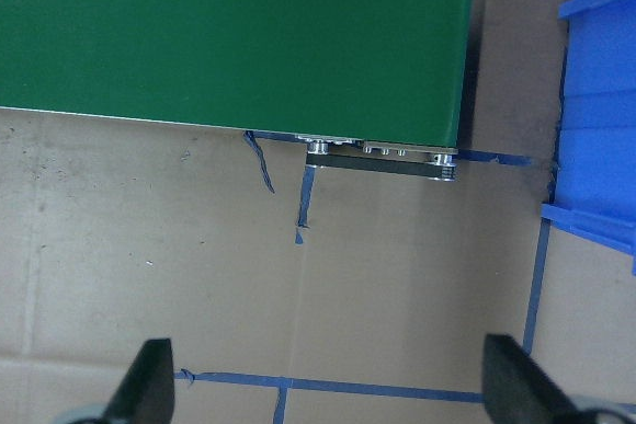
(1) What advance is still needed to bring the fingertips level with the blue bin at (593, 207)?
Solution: 10.6 inches.
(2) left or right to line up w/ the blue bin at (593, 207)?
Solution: Right.
